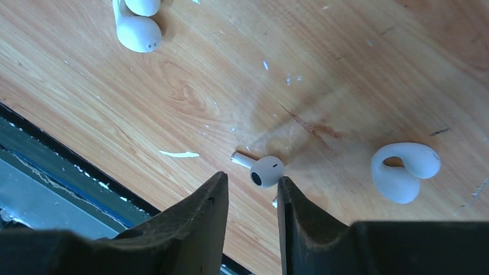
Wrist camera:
the earbud at (395, 180) - width - 27 millimetres
the earbud at (395, 180) depth estimate - 119 millimetres
